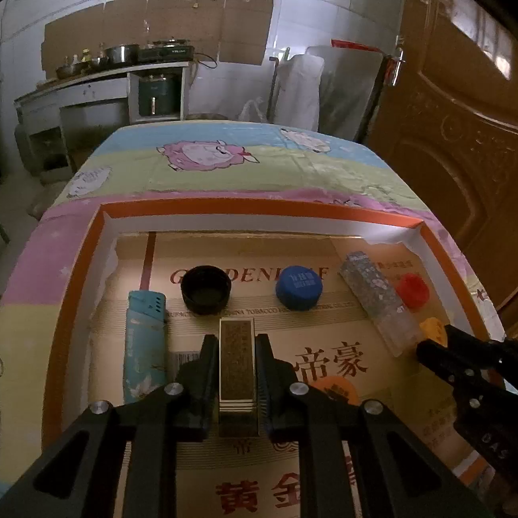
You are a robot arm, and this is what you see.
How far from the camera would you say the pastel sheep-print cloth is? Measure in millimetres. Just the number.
280
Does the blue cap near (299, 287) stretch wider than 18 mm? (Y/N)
Y
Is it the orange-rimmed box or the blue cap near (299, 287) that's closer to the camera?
orange-rimmed box
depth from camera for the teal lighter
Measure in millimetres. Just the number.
115
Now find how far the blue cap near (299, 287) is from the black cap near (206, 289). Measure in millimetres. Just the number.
57
